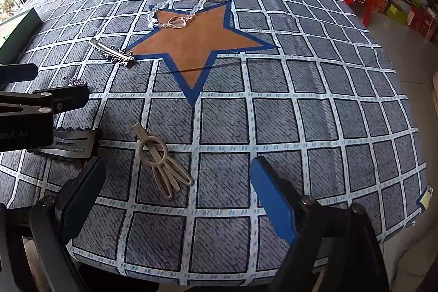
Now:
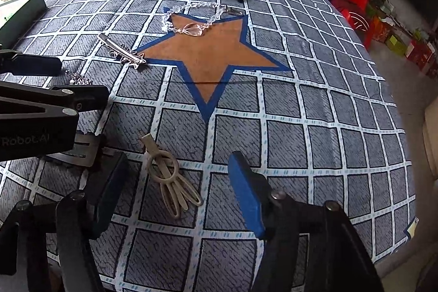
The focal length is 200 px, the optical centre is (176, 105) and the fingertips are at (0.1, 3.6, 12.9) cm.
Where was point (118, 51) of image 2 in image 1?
[109, 52]
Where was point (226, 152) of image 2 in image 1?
[213, 132]
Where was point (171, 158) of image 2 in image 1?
[160, 143]
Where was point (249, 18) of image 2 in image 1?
[232, 3]
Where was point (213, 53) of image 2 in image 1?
[197, 41]
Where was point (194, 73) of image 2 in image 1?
[179, 63]
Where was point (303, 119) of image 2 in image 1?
[291, 93]
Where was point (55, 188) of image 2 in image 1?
[61, 183]
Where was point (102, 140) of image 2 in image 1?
[98, 134]
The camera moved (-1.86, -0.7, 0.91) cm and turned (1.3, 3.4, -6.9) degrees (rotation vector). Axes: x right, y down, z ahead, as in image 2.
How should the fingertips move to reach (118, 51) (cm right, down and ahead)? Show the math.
Match in image 1: (109, 52)
Lens distortion: too large to triangulate
Depth: about 17.5 cm
Right of the camera: about -5.4 cm
Down from the camera: about -5.0 cm
Offset = (right, down, depth) - fingertips = (-5.4, -5.0, 17.5) - (0.1, 3.6, 12.9) = (-5.5, -8.6, 4.6) cm
If I closed now, would that point be between the fingertips? no
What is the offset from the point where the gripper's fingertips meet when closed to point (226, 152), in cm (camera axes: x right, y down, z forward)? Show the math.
Match in image 1: (213, 132)
Lens distortion: small
Without the rotation = (213, 132) rotated by (-1.3, -3.4, 6.9) degrees = (197, 140)
Parallax in x = 197 - 226 = -29 px
Pixels from centre = 197 - 176 = 21 px
Depth = (focal length * move right - pixels from centre * move ahead) / parallax = (200 * (-1.86) - 21 * 0.91) / (-29) = (-372 - 19.11) / (-29) = -391.11 / (-29) = 13.5 cm
Right of the camera = (x - centre x) * depth / focal length = (226 - 176) * 13.5 / 200 = 3.4 cm
Down from the camera = (y - centre y) * depth / focal length = (152 - 105) * 13.5 / 200 = 3.2 cm
Offset = (right, down, depth) - fingertips = (3.4, 3.2, 13.5) - (0.1, 3.6, 12.9) = (3.3, -0.4, 0.6) cm
If I closed now, would that point be between the fingertips? maybe
